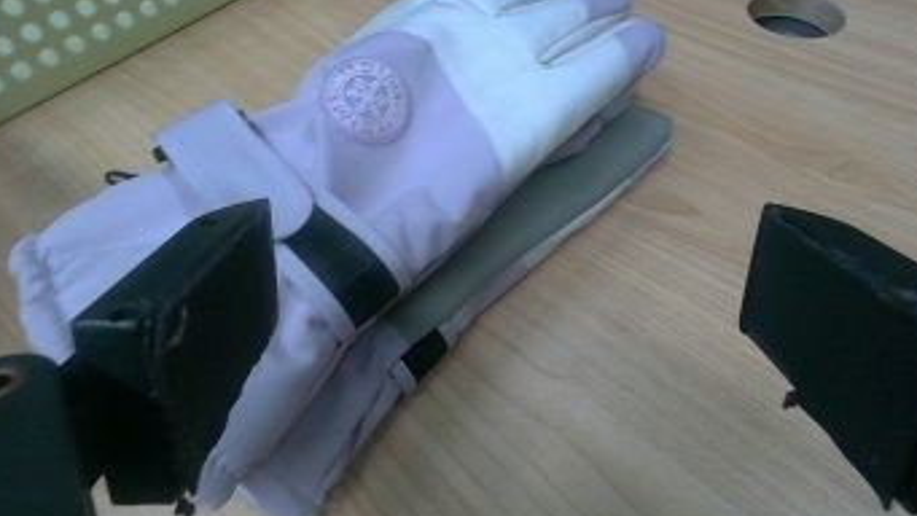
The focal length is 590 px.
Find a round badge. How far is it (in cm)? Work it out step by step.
Position in the image: (367, 92)
Opposite edges: (324, 100), (407, 100)
Apparent size = 407 - 324 = 83 px
True size ≈ 2.7 cm
Depth = focal length · true size / apparent size = 590 · 2.7 / 83 = 19.2 cm
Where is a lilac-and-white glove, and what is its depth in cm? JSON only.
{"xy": [434, 108], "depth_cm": 19.3}
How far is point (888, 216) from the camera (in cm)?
23.2
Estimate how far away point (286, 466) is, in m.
0.168
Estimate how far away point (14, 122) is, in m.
0.315
